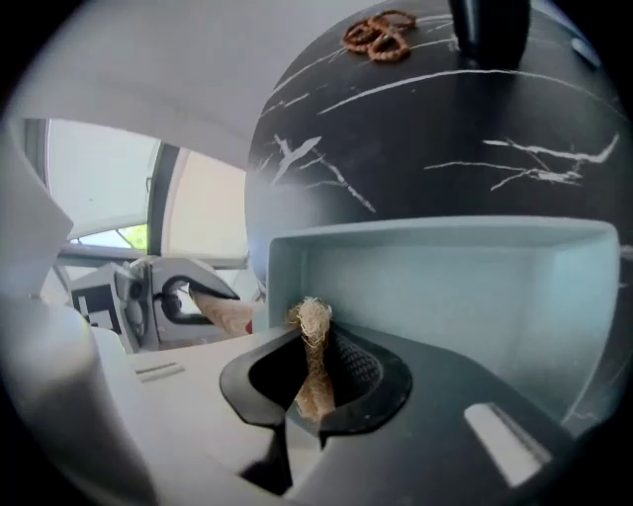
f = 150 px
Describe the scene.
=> A fisheye view from a gripper shows its dark jaws around a tan, frayed, fibrous object beside a pale blue-green bin. Behind the bin is a black marble-patterned surface with brown beaded loops and a dark upright object on it. On the left, another gripper and windows with light coverings are visible.
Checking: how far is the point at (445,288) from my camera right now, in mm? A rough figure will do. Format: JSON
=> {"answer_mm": 65}
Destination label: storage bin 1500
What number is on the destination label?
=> Storage bin 1500
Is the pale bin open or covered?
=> The bin is open at the top.
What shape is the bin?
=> Rectangular, like an open box.
